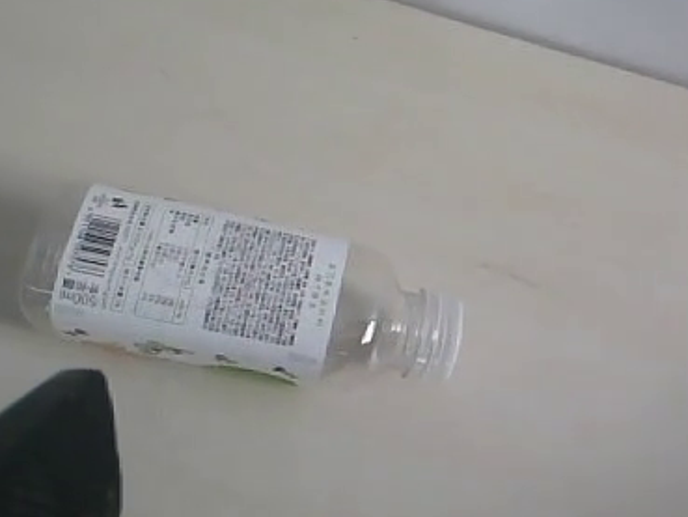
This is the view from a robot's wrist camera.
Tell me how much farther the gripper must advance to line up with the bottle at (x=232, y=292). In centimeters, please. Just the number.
23.2
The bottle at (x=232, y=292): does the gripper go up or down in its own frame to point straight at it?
down
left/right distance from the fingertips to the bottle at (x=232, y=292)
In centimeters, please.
left 7.3
